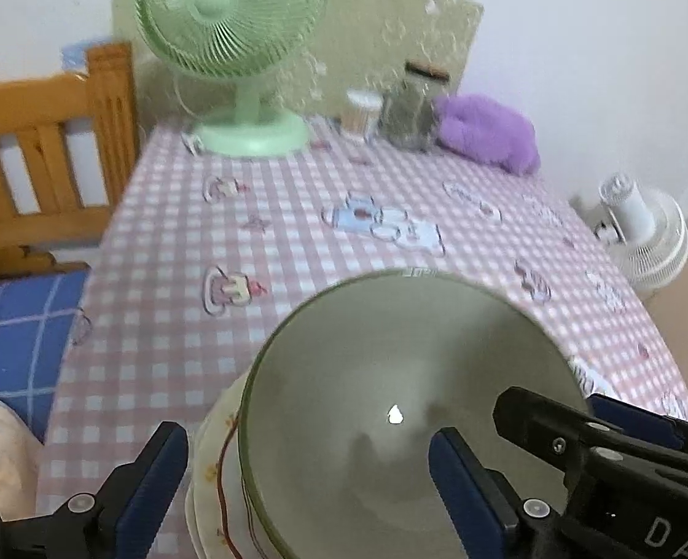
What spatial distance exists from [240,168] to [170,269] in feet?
0.631

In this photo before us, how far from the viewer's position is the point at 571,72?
607 mm

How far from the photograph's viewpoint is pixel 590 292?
43.0cm

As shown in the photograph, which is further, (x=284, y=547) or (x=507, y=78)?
(x=507, y=78)

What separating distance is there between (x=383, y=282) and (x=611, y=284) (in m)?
0.498

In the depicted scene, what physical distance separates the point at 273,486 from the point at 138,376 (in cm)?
17.5

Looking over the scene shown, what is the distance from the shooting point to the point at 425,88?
513 mm

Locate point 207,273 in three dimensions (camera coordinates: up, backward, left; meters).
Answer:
(0.007, -0.309, 0.116)

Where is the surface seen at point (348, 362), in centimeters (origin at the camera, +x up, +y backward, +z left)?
(-3.3, -15.0, -0.2)

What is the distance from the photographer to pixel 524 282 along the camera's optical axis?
40.2 cm

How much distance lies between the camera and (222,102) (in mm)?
563

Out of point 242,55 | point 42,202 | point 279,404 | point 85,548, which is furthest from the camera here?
point 42,202

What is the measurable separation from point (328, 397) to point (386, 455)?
0.038m

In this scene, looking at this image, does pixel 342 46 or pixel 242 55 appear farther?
pixel 342 46

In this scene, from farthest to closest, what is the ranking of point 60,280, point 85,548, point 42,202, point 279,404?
point 60,280 → point 42,202 → point 279,404 → point 85,548

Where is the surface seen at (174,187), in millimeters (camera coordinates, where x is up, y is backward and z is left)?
(110, -392, 189)

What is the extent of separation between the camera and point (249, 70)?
0.377m

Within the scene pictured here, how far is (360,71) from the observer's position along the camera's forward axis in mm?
576

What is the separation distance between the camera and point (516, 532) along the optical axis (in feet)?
0.202

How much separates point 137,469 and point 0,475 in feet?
1.485

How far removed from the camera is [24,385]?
444 mm

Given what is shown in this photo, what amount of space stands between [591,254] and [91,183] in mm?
876
